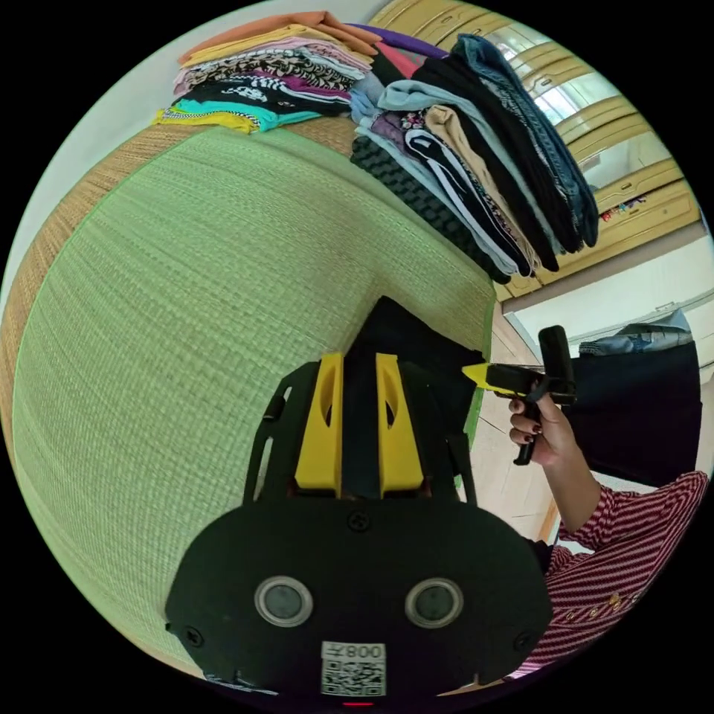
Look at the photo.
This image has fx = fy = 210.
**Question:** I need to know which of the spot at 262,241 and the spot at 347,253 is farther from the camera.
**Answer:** Of the spot at 262,241 and the spot at 347,253, the more remote from the camera is the spot at 347,253.

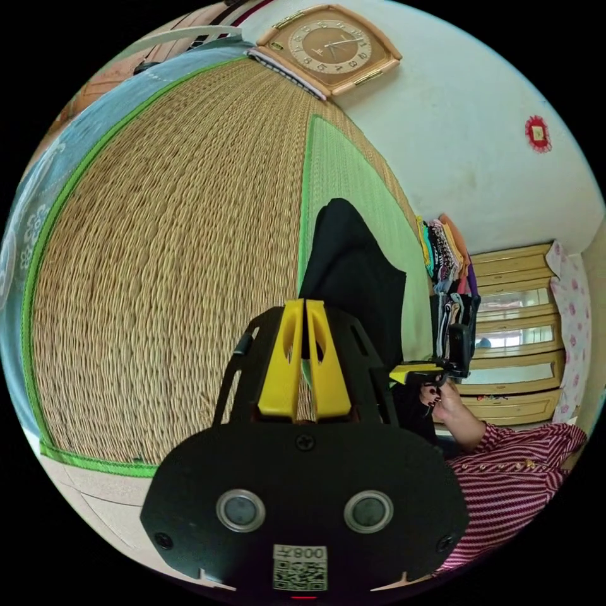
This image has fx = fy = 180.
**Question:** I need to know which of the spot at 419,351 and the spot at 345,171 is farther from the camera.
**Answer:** Of the spot at 419,351 and the spot at 345,171, the more remote from the camera is the spot at 419,351.

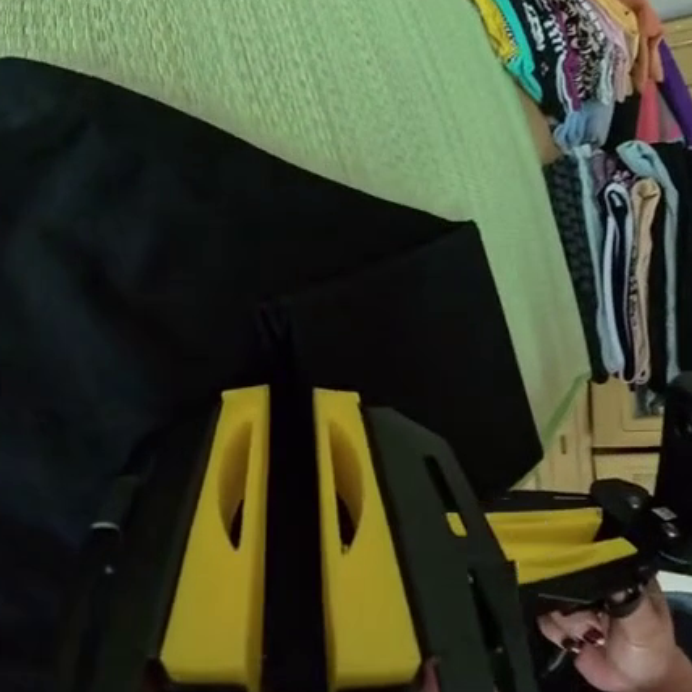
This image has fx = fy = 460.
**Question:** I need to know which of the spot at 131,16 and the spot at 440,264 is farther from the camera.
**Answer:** Of the spot at 131,16 and the spot at 440,264, the more remote from the camera is the spot at 440,264.

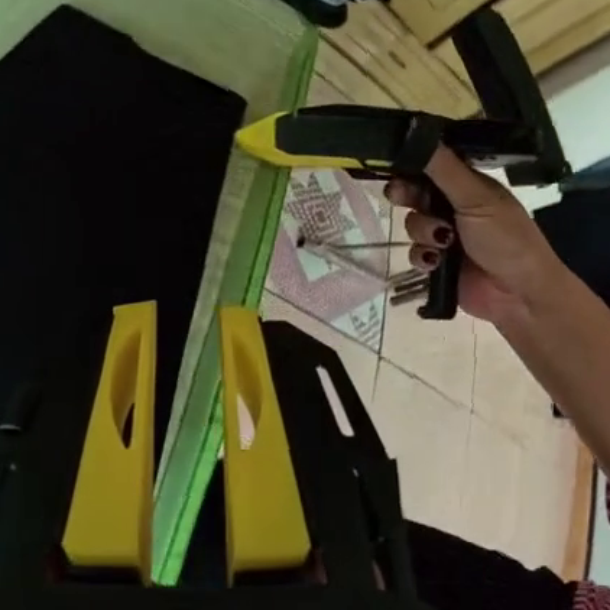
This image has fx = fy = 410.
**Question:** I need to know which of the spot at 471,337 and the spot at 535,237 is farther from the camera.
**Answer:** Of the spot at 471,337 and the spot at 535,237, the more remote from the camera is the spot at 471,337.

